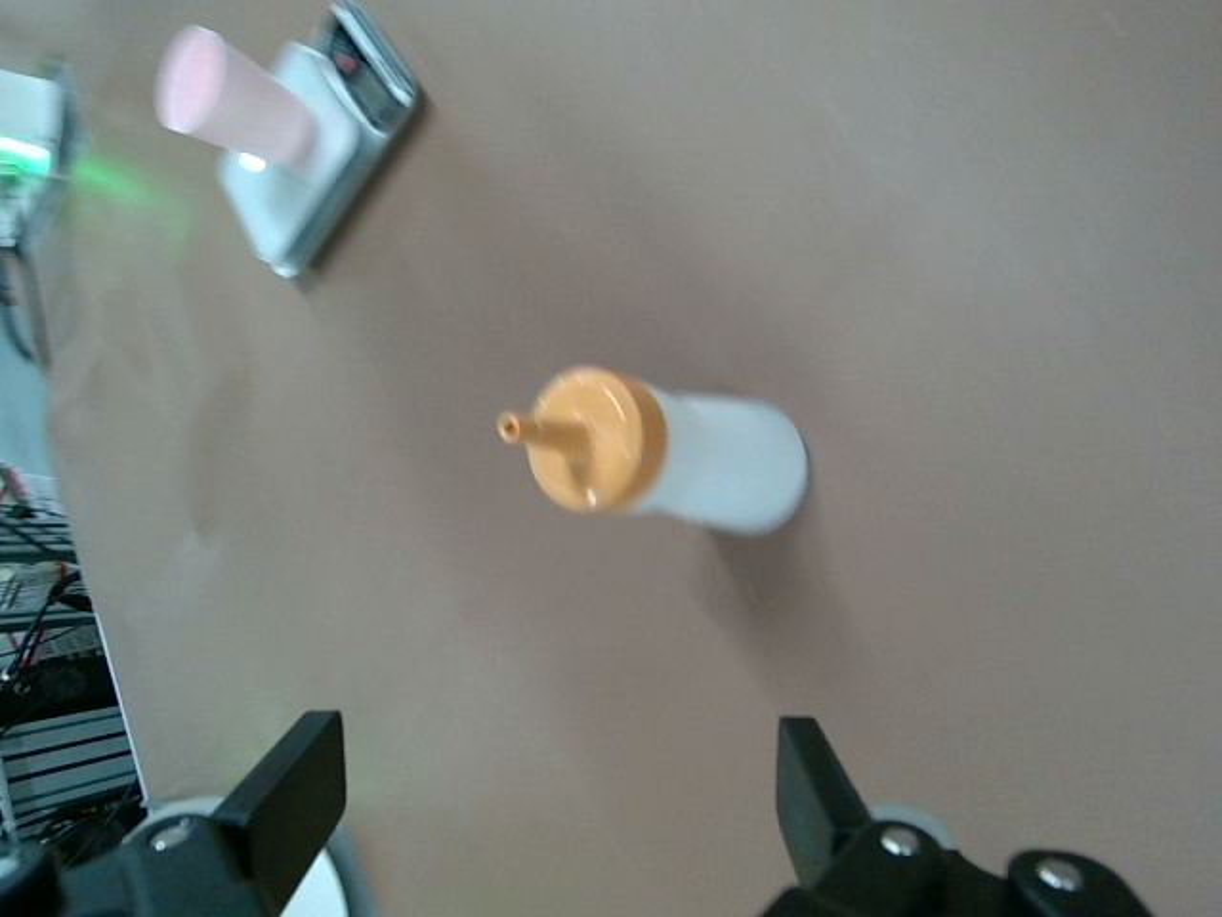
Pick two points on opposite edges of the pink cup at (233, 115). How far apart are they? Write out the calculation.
True size ~ 6.6 cm
Opposite edges: (223, 147), (251, 61)
Apparent size = sqrt((251 - 223)**2 + (147 - 61)**2) = 90 px
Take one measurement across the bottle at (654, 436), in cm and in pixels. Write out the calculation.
True size ~ 4.9 cm
Opposite edges: (644, 513), (661, 390)
Apparent size = sqrt((661 - 644)**2 + (513 - 390)**2) = 124 px
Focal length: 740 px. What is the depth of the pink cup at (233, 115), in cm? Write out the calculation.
Distance from the camera = focal length * true size / apparent size = 740 * 6.6 / 90 = 54.3 cm
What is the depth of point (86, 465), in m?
0.86
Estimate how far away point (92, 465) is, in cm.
85.5
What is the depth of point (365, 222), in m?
0.61
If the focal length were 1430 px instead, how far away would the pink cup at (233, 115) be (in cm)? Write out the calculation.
Distance from the camera = focal length * true size / apparent size = 1430 * 6.6 / 90 = 104.9 cm
